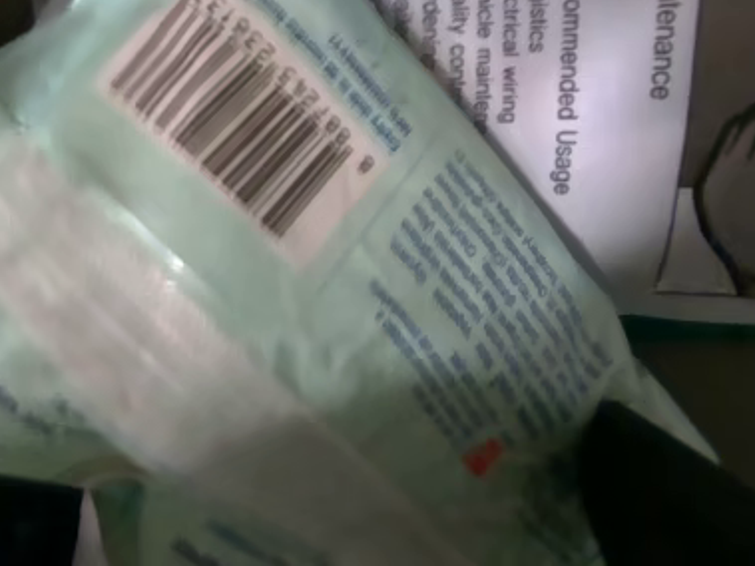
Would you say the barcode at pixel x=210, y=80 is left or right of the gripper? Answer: Pretty sure it's left.
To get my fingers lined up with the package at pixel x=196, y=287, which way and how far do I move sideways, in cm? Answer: It's 1.5 centimeters left.
